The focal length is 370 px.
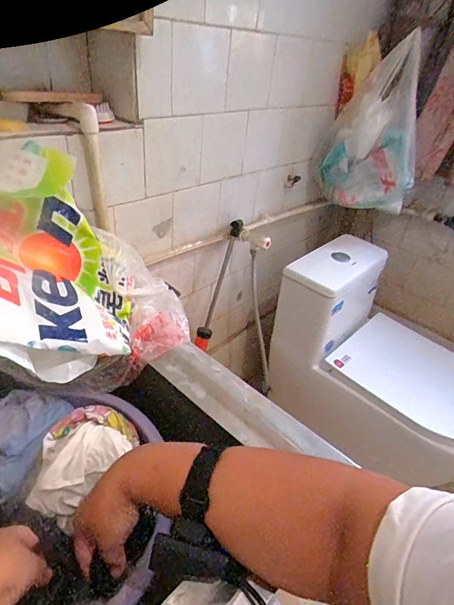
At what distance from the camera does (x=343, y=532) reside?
319 millimetres

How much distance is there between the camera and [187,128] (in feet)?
2.372

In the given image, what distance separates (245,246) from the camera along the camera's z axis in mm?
1016

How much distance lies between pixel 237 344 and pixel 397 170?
71.1 cm

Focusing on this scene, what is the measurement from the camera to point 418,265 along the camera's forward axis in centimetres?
128.0

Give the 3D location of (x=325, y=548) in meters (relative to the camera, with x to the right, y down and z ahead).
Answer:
(0.085, 0.213, 0.318)

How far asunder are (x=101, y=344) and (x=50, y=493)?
18.4 cm

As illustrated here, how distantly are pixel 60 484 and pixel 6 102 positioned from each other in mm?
546

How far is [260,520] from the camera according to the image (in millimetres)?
334

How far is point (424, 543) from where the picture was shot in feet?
0.804

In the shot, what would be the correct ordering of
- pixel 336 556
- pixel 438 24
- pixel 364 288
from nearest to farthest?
1. pixel 336 556
2. pixel 438 24
3. pixel 364 288

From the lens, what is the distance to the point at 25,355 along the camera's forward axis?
0.457m

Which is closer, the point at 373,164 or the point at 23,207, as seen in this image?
the point at 23,207

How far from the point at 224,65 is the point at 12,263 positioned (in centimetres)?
54.5

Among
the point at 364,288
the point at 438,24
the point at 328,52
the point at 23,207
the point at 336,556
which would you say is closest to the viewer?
the point at 336,556

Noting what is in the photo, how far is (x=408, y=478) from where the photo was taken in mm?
1095

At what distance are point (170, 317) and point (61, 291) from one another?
16.4 centimetres

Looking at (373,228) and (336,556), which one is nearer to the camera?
(336,556)

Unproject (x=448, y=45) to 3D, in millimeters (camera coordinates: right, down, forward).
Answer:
(478, -554, 793)

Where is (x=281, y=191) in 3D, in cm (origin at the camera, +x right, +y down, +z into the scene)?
(15.2, -31.1, 103.0)

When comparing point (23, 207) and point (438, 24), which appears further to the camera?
point (438, 24)

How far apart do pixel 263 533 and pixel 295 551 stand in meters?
0.030

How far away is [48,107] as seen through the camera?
0.576 m
